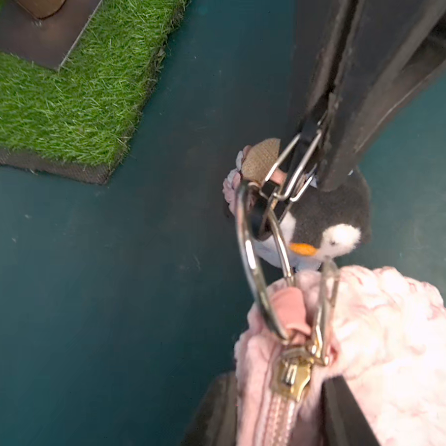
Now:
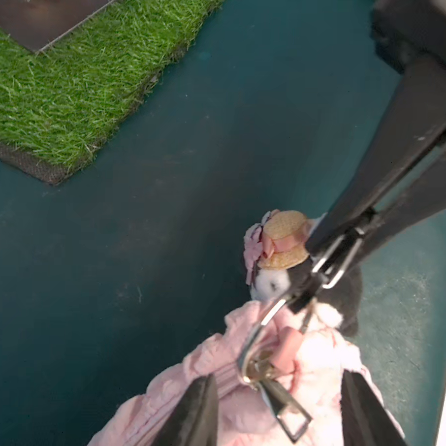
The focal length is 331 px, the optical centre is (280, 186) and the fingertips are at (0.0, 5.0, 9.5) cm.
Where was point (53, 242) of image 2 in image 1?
[114, 235]
